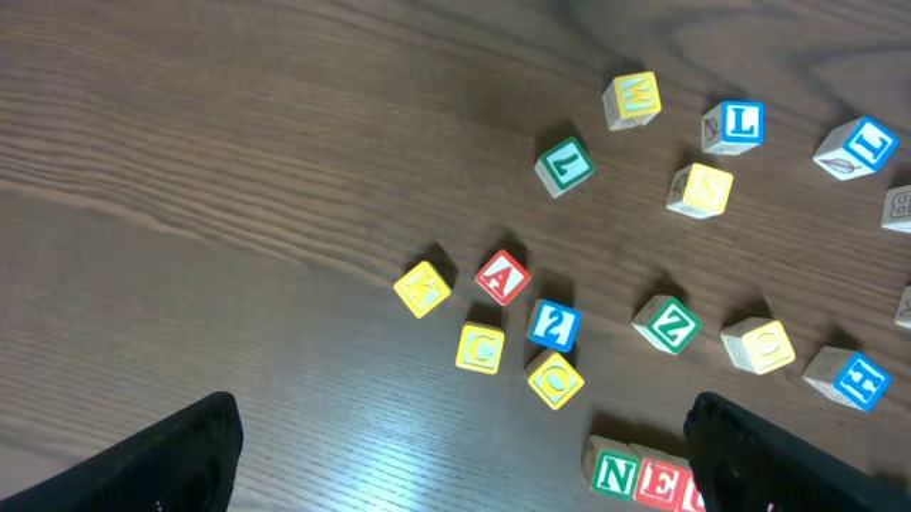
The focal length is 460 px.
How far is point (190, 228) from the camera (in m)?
0.364
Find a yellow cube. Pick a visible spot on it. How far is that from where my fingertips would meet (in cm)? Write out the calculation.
Where the fingertips would meet: pixel (454, 419), depth ~ 9.5 cm
Yellow cube: pixel (422, 289), depth ~ 32.6 cm
Ahead = object depth - fingertip depth = 32.6 - 9.5 = 23.1 cm
Right of the fingertips ~ -2.5 cm
Down from the fingertips ~ -1.0 cm
Distance = sqrt(ahead**2 + right**2 + down**2) = sqrt(23.1**2 + (-2.5)**2 + (-1.0)**2) = 23.3 cm
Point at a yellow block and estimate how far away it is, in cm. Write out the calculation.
Pixel: (481, 339)
Edge pixels: (476, 369), (485, 326)
Span in pixels = sqrt((485 - 476)**2 + (369 - 326)**2) = 44 px
Real span ~ 3.1 cm
Depth = focal length * real span / span in pixels = 460 * 3.1 / 44 = 32.4 cm
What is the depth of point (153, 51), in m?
0.373
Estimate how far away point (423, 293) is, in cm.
32.6
